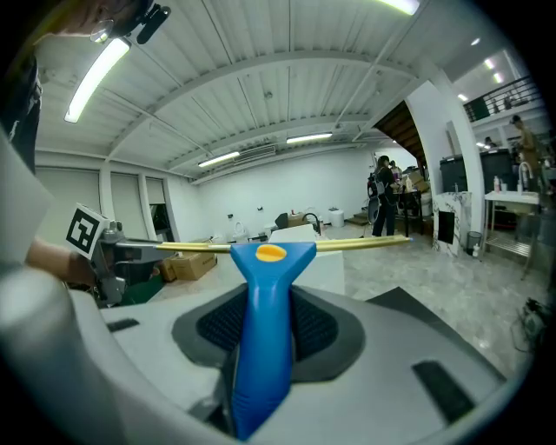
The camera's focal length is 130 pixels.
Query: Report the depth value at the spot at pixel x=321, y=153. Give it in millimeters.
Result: 4038 millimeters
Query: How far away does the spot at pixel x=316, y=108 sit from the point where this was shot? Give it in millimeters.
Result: 2144 millimeters
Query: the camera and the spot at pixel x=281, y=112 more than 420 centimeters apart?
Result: no
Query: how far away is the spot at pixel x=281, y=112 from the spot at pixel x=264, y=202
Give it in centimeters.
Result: 275.5 centimeters
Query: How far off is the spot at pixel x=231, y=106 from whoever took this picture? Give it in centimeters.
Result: 178.0 centimeters
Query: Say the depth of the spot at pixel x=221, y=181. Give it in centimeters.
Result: 447.3 centimeters
